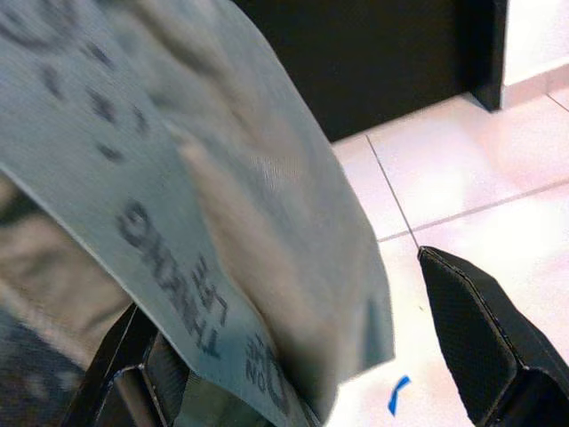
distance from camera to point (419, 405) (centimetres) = 72.6
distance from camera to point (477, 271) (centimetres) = 9.2
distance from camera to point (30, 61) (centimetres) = 6.5
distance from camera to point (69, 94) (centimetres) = 6.9
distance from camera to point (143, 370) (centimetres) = 6.9
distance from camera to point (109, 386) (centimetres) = 6.6
